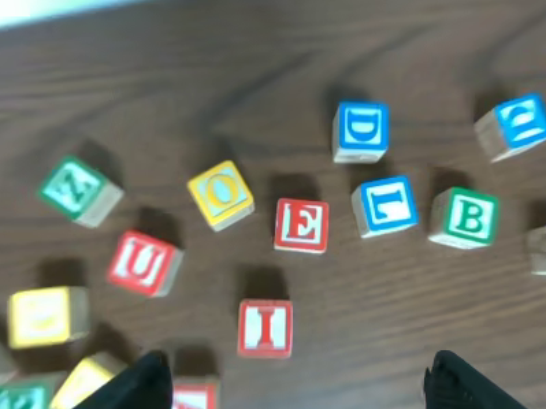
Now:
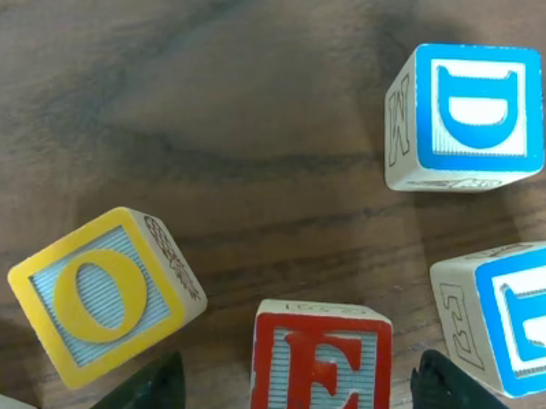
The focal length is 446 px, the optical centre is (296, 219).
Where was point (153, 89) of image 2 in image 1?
[232, 118]
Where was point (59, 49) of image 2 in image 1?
[191, 100]
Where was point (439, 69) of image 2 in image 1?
[348, 111]
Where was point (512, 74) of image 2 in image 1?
[376, 113]
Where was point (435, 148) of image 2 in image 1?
[346, 141]
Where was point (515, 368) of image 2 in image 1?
[374, 223]
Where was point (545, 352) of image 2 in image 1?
[385, 216]
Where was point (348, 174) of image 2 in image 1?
[316, 155]
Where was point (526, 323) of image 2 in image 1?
[378, 205]
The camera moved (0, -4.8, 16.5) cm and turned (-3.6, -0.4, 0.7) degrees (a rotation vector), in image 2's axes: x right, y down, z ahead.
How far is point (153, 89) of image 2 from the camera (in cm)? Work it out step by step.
Same point in image 1: (232, 118)
Lens distortion: small
Without the rotation = (232, 118) rotated by (3.6, 0.4, -0.7) degrees = (233, 89)
Parallax in x = 233 - 153 = 80 px
Pixels from centre = 233 - 296 = -63 px
Depth = (focal length × move right - pixels from centre × move ahead) / parallax = (446 × 0 - (-63) × 16.5) / 80 = (0 - (-1039.5)) / 80 = 1039.5 / 80 = 13.0 cm
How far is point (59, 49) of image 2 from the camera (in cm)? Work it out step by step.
Same point in image 1: (191, 100)
Lens distortion: small
Without the rotation = (191, 100) rotated by (3.6, 0.4, -0.7) degrees = (191, 71)
Parallax in x = 191 - 59 = 132 px
Pixels from centre = 191 - 296 = -105 px
Depth = (focal length × move right - pixels from centre × move ahead) / parallax = (446 × 0 - (-105) × 16.5) / 132 = (0 - (-1732.5)) / 132 = 1732.5 / 132 = 13.1 cm
